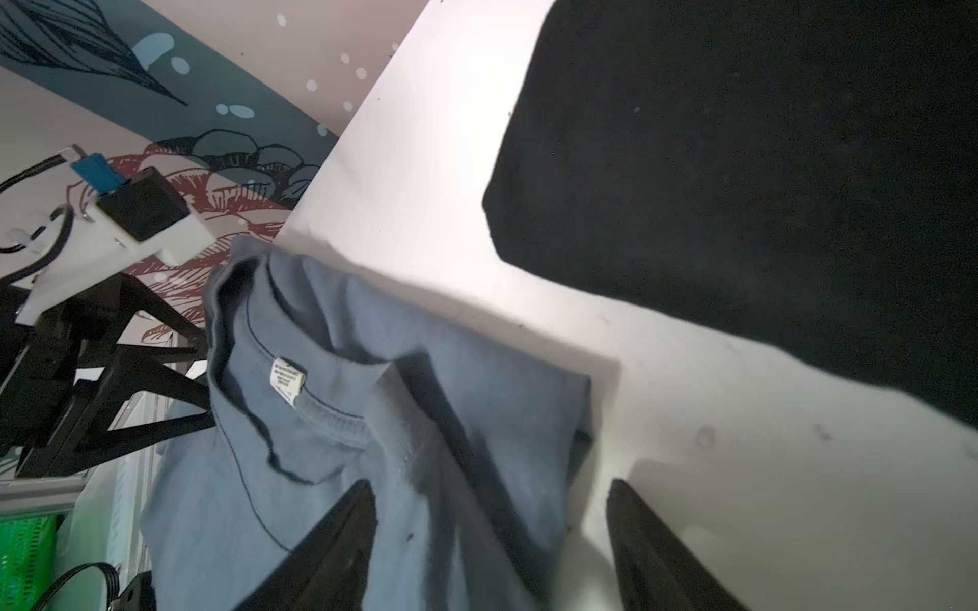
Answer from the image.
From where the picture was taken, the slate grey cloth t-shirt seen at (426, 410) is about 5 inches away.
In the left-right direction, the slate grey cloth t-shirt is displaced from the claw by 1 inch left.
